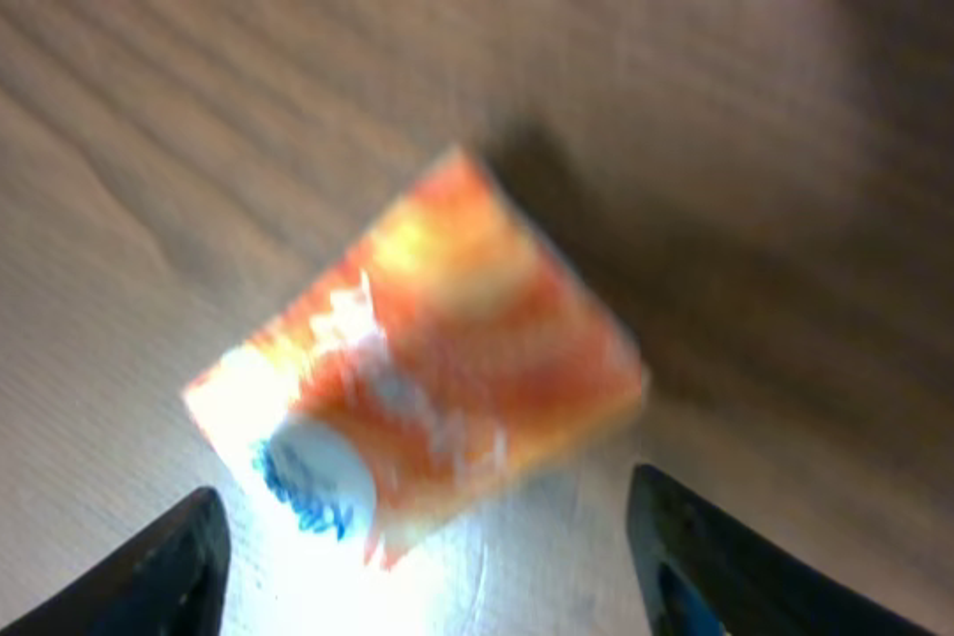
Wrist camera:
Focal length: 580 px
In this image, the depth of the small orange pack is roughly 9.6 centimeters.
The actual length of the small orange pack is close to 7.0 centimeters.
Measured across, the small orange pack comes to 4.8 centimeters.
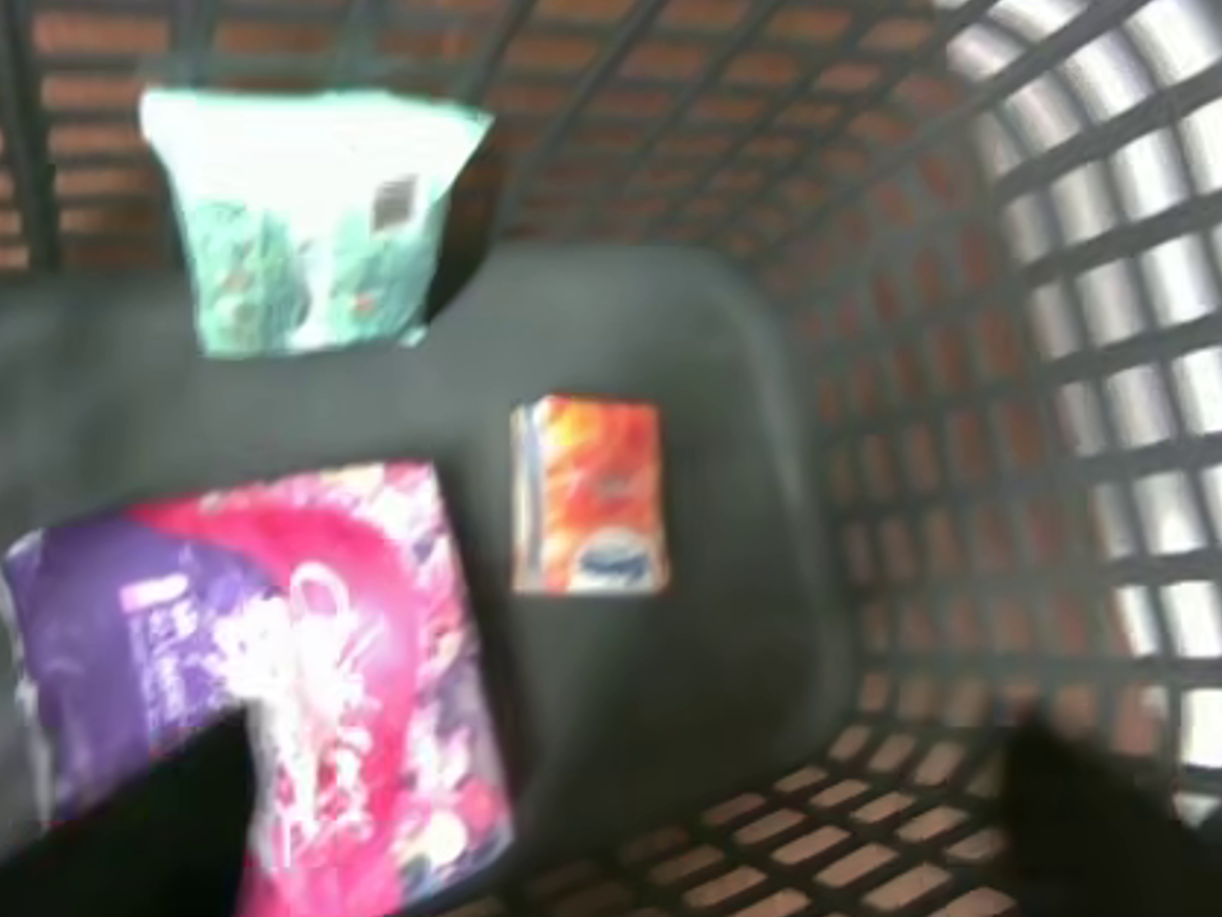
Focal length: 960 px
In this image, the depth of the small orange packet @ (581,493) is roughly 35.5 centimeters.
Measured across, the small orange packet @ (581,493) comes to 5.7 centimeters.
